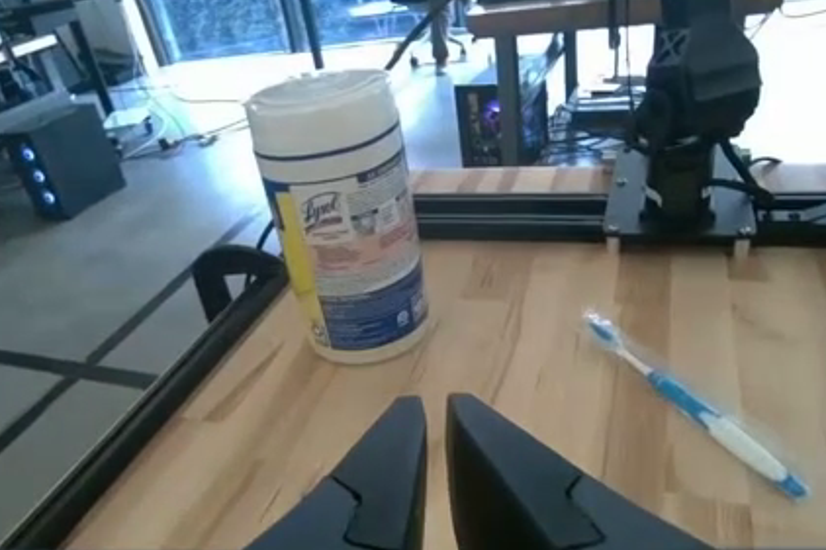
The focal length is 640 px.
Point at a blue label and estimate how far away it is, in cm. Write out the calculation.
Location: (370, 318)
Edges: (328, 329), (422, 295)
Size in pixels = √((422 - 328)² + (329 - 295)²) = 100 px
Actual size ≈ 7.8 cm
Depth = focal length × actual size / size in pixels = 640 × 7.8 / 100 = 49.9 cm
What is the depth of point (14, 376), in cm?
218.4
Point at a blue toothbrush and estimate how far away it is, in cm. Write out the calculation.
Location: (719, 423)
Edges: (585, 315), (804, 496)
Size in pixels = √((804 - 585)² + (496 - 315)²) = 284 px
Actual size ≈ 18.8 cm
Depth = focal length × actual size / size in pixels = 640 × 18.8 / 284 = 42.4 cm
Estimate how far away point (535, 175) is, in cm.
76.0
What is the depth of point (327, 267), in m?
0.463
